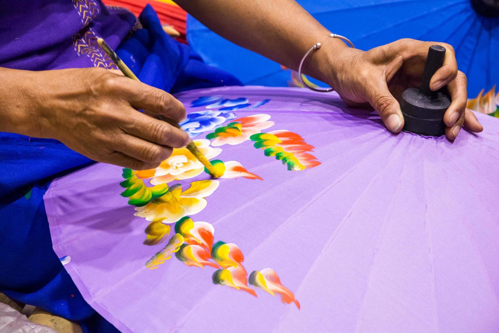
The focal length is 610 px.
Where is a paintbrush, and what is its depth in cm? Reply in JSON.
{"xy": [162, 118], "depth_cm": 59.0}
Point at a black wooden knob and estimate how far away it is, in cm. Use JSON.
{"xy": [426, 101], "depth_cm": 67.1}
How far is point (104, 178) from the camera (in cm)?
66.1
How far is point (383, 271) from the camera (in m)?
0.537
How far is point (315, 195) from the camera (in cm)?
59.6
